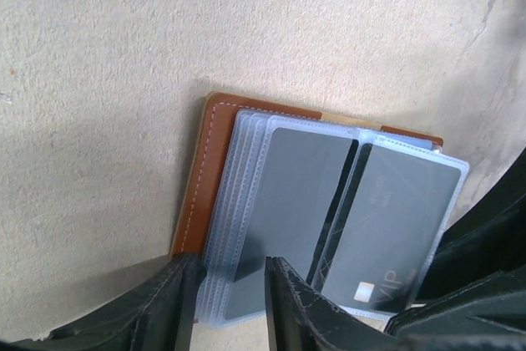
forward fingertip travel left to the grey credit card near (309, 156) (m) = 0.032
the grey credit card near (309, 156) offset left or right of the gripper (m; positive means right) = 0.033
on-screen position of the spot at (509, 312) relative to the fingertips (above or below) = below
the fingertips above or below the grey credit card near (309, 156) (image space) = below
